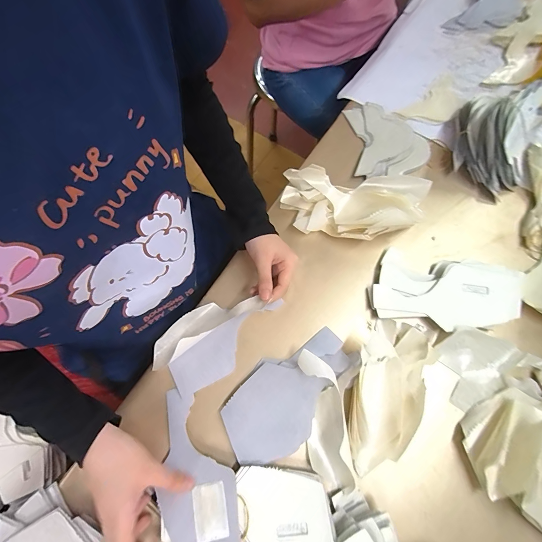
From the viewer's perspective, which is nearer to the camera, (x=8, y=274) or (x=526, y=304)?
(x=8, y=274)

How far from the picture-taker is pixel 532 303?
411 mm

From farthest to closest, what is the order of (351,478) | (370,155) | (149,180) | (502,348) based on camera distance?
1. (370,155)
2. (502,348)
3. (351,478)
4. (149,180)

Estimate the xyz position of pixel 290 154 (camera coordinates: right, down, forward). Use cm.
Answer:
(8.2, -49.2, 126.3)

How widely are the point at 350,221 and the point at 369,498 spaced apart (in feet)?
1.168

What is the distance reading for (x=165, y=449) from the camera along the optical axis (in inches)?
14.42

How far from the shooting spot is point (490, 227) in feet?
1.528

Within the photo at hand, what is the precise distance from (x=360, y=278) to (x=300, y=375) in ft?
0.546

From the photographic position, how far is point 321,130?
744 millimetres

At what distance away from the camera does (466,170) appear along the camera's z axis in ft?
1.568

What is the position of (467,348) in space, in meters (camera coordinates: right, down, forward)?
(0.268, 0.106, 0.407)

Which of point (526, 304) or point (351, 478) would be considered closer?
point (351, 478)

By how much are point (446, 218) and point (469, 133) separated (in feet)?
0.439

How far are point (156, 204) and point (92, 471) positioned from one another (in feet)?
0.926

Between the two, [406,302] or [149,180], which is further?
[406,302]

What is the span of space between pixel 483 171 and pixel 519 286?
0.600 feet

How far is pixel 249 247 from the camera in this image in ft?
1.353

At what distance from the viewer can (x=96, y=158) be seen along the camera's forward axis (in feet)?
0.696

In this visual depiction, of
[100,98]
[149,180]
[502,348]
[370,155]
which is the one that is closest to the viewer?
[100,98]

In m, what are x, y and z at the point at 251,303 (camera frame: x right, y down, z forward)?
(-0.025, 0.043, 0.396)

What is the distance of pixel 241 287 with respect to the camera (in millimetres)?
448

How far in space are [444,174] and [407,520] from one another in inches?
19.39

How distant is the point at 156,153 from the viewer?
24.2 centimetres
